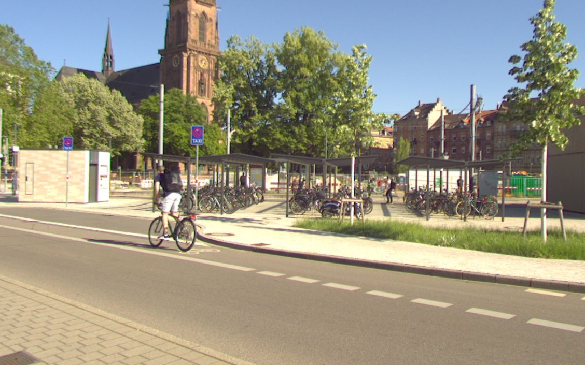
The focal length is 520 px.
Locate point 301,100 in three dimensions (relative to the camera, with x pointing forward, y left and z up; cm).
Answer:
(6363, -109, 989)

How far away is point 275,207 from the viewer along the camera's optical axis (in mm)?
27778

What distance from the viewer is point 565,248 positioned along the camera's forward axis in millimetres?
10299

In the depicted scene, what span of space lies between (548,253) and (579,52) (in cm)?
463

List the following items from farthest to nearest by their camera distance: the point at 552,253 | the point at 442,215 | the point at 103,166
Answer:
the point at 103,166 > the point at 442,215 > the point at 552,253

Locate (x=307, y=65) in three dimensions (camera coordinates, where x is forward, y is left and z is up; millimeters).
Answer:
(63681, -1886, 14146)

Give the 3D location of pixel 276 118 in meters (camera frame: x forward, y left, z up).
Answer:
(68.02, 2.11, 8.24)

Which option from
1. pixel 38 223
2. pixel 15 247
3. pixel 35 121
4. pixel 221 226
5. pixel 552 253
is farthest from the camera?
pixel 35 121

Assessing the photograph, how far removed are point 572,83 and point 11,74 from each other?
235 feet

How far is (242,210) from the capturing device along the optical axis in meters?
24.9

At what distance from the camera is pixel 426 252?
10.6 metres

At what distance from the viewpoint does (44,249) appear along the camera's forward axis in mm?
10847

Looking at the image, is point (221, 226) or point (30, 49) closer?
point (221, 226)

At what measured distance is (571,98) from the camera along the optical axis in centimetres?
1153

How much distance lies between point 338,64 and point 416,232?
48.8 m

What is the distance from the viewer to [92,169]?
28.9 metres

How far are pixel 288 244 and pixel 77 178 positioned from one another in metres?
19.7

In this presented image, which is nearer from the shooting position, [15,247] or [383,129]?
[15,247]

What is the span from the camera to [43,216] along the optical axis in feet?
67.3

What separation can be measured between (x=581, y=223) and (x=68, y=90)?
74.4m

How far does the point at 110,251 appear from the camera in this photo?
10.8 metres

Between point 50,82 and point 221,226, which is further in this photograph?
point 50,82

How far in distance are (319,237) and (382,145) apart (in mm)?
4487
